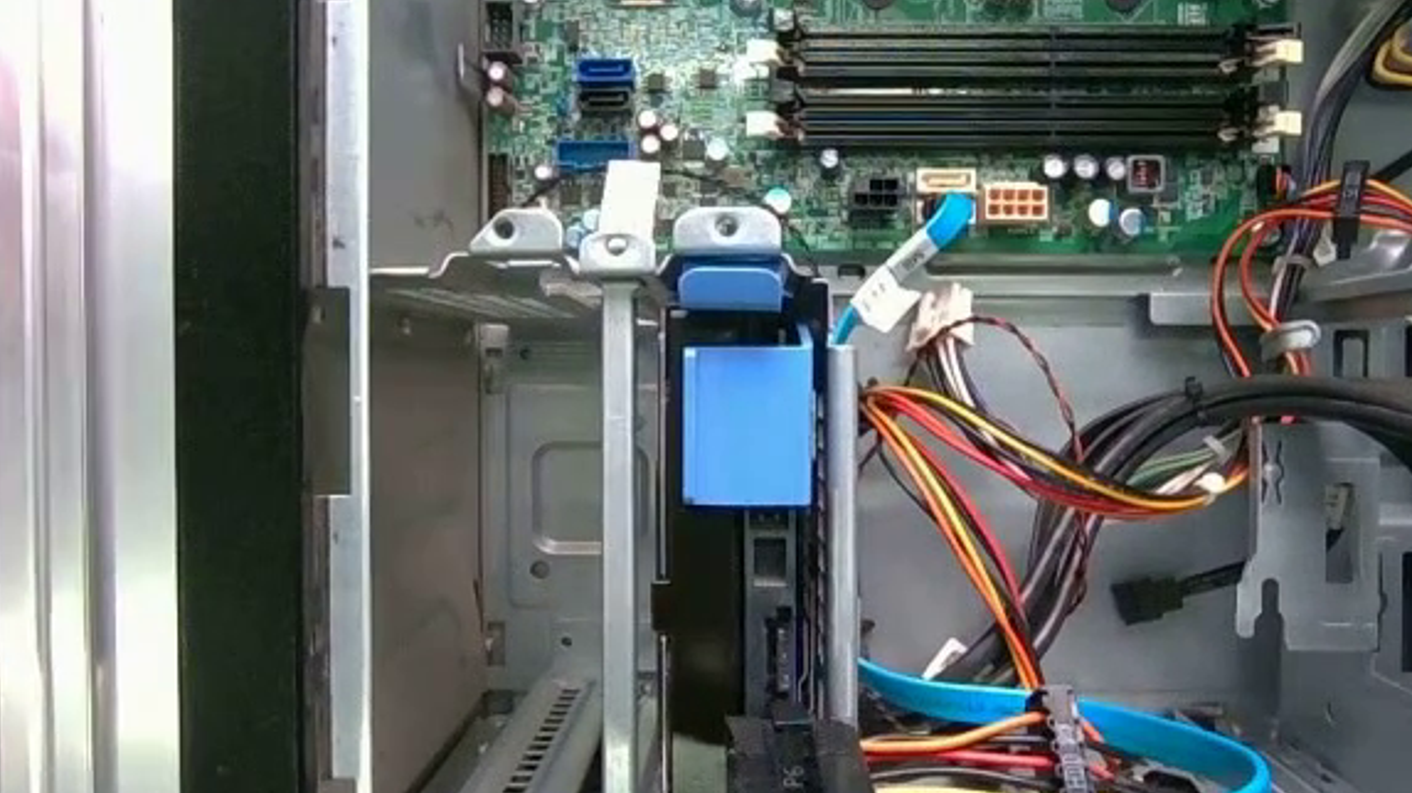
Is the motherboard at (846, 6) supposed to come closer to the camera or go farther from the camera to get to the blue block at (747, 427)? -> Closer
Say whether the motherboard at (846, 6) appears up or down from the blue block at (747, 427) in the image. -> Up
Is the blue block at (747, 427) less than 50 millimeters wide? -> Yes
